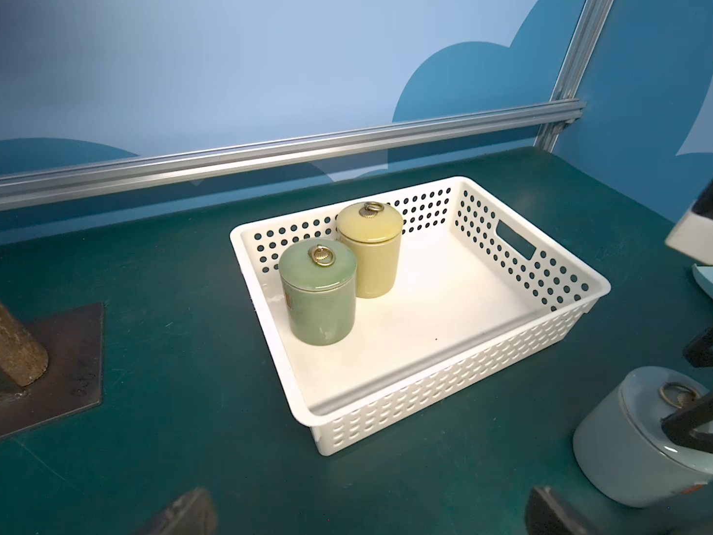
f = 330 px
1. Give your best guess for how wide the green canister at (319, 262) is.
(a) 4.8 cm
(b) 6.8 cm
b
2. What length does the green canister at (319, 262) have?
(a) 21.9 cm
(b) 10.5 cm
b
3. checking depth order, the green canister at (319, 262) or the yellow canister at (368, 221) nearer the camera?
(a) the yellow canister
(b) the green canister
b
